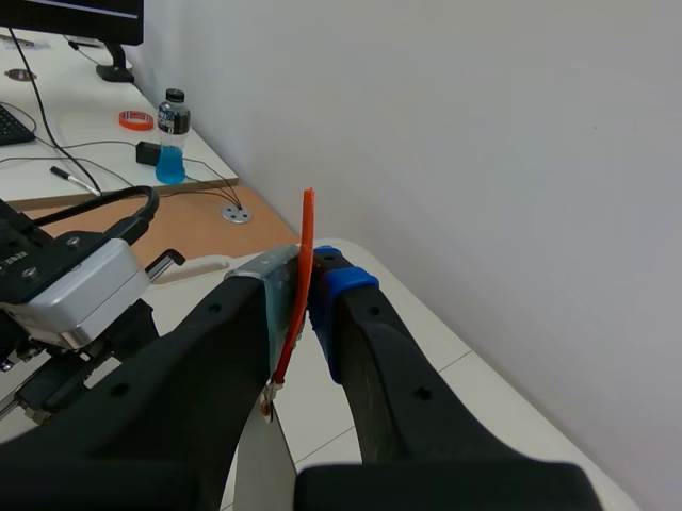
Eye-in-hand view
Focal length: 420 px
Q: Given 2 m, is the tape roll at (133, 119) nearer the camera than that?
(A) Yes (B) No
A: (A) Yes
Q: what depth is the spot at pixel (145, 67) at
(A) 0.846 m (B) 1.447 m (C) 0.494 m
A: (B) 1.447 m
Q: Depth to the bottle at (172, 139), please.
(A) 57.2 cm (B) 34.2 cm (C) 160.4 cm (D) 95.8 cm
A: (D) 95.8 cm
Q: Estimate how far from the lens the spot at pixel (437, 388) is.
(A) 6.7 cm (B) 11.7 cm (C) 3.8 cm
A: (A) 6.7 cm
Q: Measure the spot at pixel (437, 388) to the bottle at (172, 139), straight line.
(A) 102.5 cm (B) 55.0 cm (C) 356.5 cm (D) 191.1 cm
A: (A) 102.5 cm
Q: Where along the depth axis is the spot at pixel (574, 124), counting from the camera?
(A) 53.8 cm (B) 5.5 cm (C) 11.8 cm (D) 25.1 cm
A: (A) 53.8 cm
